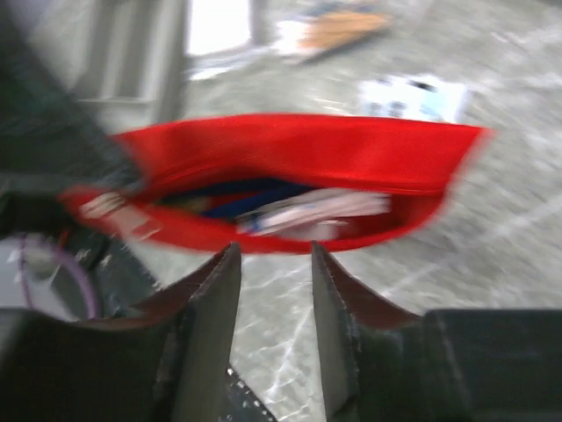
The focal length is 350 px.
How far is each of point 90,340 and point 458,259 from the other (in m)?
0.26

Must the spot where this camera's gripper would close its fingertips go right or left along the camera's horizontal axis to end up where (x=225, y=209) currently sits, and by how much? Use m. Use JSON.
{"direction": "left", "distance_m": 0.030}

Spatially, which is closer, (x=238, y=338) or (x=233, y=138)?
(x=233, y=138)

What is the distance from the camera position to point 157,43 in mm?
408

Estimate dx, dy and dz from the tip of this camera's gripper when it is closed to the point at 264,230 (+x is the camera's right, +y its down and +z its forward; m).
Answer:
(-0.007, -0.007, 0.041)

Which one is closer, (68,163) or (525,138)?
(68,163)

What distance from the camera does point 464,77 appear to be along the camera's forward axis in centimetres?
26.3

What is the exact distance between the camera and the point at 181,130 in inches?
5.93

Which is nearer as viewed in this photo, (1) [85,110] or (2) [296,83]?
(1) [85,110]

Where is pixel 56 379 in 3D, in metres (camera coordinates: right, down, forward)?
(-0.026, 0.019, 0.039)

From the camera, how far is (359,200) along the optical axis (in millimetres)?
187

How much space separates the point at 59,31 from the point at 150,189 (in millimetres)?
491

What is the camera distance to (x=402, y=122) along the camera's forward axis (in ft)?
0.49

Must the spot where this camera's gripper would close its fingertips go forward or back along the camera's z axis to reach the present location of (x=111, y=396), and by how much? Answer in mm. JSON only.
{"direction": "back", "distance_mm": 98}

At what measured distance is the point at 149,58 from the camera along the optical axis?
0.41m

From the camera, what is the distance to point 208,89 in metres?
0.37

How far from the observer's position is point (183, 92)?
0.38m

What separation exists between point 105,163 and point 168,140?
1.13 inches

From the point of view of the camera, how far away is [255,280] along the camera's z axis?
12.86 inches

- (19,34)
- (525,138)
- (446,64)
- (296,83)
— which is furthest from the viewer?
(296,83)

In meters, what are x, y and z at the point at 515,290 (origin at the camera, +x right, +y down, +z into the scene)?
(0.159, 0.057, 0.239)

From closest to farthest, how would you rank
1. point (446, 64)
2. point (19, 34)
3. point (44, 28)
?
point (19, 34)
point (446, 64)
point (44, 28)

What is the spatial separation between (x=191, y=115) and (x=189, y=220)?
0.789 ft

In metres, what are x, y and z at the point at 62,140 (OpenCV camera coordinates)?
(-0.095, -0.029, 0.144)

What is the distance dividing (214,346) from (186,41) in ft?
1.23

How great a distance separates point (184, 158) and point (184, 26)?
11.25 inches

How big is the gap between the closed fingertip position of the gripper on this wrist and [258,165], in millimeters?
40
